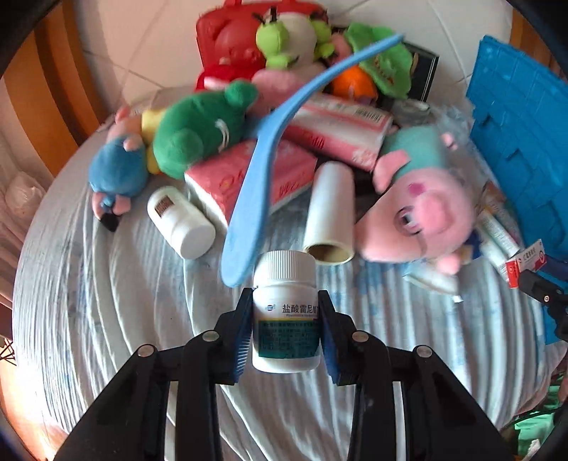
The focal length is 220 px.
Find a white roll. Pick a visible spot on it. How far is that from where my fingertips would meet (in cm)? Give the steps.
Where the fingertips would meet: pixel (282, 296), depth: about 13.1 cm
White roll: pixel (330, 216), depth: about 18.5 cm
Forward = object depth - fingertip depth = 18.5 - 13.1 = 5.4 cm
Right of the fingertips: about 4.1 cm
Down from the fingertips: about -5.5 cm
Straight-line distance = sqrt(forward^2 + right^2 + down^2) = sqrt(5.4^2 + 4.1^2 + (-5.5)^2) = 8.7 cm
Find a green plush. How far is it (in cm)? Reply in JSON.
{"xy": [199, 131], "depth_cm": 17.1}
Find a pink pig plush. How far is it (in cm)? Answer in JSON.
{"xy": [426, 213], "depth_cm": 14.6}
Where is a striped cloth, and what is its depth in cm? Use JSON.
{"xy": [107, 301], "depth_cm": 17.6}
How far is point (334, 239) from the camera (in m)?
0.172
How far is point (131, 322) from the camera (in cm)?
16.8
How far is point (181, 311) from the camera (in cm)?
17.8
